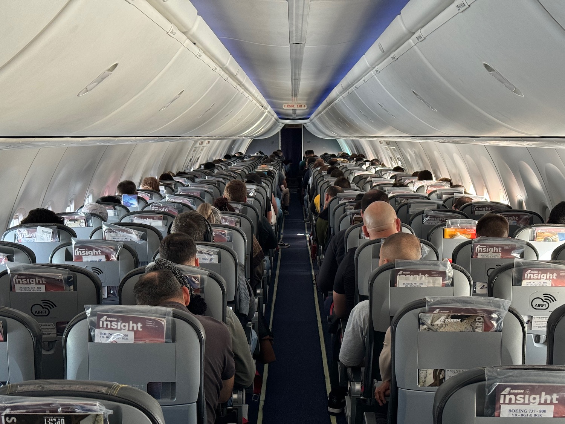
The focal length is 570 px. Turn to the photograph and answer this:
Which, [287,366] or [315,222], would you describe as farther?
[315,222]

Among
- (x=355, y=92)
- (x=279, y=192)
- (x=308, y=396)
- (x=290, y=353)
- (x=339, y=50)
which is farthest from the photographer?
(x=279, y=192)

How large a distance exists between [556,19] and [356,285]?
2.43m

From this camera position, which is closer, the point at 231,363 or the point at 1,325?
the point at 1,325

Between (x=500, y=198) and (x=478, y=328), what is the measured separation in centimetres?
1040

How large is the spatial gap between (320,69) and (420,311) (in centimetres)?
932

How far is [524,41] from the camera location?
4043 millimetres

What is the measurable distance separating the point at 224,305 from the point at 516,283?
1962 millimetres

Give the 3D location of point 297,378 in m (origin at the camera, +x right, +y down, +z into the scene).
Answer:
(0.16, 1.76, 5.98)

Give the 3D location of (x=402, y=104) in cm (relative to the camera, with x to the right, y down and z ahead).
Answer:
(205, -184, 968)

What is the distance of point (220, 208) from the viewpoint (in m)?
7.44

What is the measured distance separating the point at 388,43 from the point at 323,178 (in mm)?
6451

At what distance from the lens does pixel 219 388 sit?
3.29 metres

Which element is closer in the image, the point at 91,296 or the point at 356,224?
the point at 91,296

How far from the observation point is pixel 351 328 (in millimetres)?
4043

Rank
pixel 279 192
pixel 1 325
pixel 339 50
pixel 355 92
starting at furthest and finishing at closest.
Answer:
pixel 279 192 > pixel 355 92 > pixel 339 50 > pixel 1 325

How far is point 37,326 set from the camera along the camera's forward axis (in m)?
2.78

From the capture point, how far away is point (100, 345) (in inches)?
103

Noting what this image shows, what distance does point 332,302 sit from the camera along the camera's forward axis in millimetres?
5812

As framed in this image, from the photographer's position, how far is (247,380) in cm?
400

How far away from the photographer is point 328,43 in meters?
8.42

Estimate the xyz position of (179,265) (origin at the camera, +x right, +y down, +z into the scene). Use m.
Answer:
(-0.68, 0.35, 3.72)

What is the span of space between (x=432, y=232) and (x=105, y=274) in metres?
3.35
